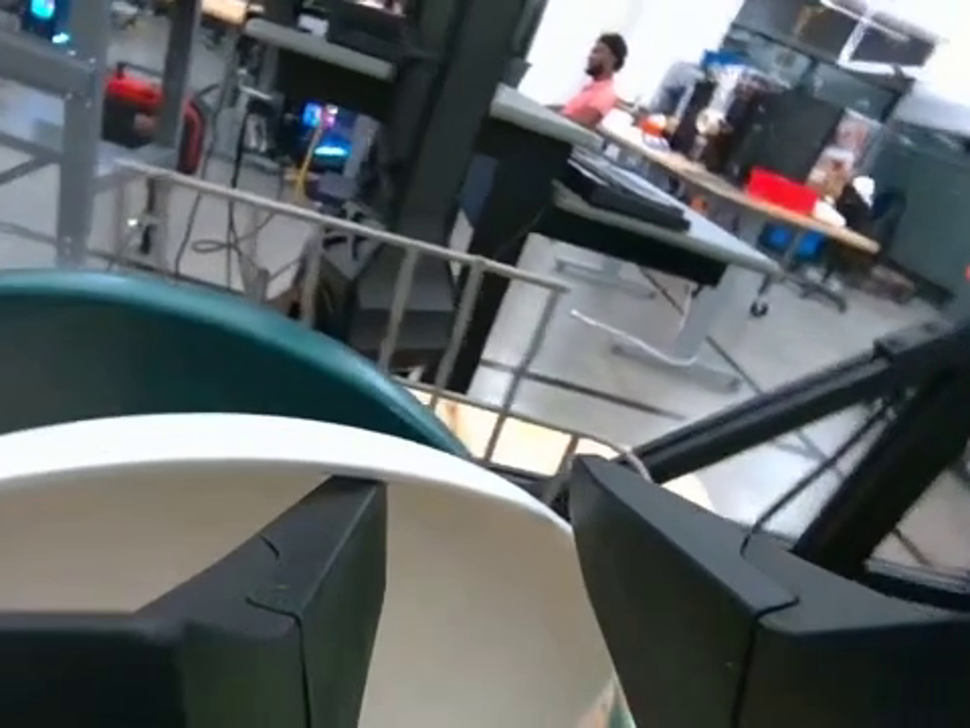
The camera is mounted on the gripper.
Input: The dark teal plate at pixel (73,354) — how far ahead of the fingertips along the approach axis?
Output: The dark teal plate at pixel (73,354): 4.2 cm.
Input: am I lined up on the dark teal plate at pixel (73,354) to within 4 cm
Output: no
